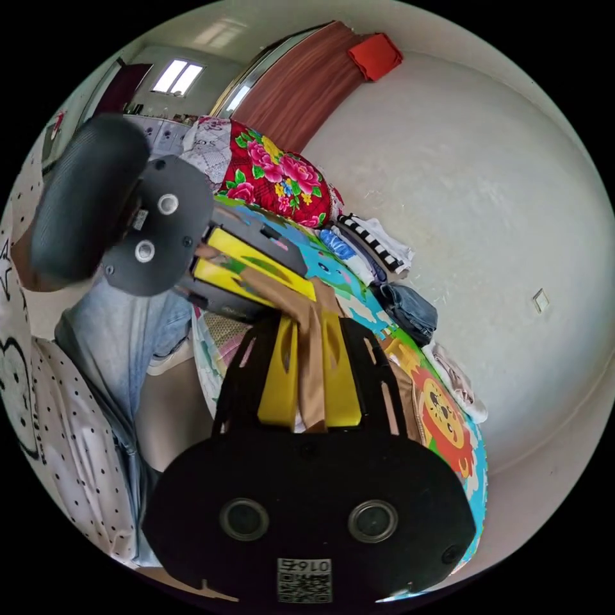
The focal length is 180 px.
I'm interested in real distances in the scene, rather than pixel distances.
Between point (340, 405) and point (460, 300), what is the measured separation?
4.861 feet

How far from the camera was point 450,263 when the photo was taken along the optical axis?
41.79 inches

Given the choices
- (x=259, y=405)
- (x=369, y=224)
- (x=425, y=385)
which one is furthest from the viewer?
(x=369, y=224)

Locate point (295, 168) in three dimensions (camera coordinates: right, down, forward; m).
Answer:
(-0.107, -1.056, 1.056)

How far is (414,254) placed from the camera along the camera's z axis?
122.1 cm

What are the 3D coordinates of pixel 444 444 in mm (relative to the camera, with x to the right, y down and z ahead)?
(432, 422, 385)

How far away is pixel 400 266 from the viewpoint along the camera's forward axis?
38.08 inches

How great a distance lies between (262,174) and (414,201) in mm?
1155

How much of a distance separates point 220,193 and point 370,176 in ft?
4.384

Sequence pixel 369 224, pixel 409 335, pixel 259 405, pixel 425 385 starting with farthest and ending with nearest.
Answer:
pixel 369 224 → pixel 409 335 → pixel 425 385 → pixel 259 405

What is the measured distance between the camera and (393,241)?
117.3 centimetres

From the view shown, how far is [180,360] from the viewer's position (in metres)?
0.831

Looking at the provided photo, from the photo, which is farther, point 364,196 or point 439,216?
point 364,196

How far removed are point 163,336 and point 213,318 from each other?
0.953 ft

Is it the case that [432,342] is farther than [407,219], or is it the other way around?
[407,219]

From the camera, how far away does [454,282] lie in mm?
1064

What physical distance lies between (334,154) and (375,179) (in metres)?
0.589

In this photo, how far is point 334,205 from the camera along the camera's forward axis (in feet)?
4.226

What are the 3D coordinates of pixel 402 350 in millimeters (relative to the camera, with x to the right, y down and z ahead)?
(398, 159, 706)

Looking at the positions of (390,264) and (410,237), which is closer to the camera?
(390,264)

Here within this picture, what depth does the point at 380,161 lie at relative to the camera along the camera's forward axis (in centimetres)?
120.3

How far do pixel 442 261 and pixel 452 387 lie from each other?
35.33 inches

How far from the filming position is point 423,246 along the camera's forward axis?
46.07 inches
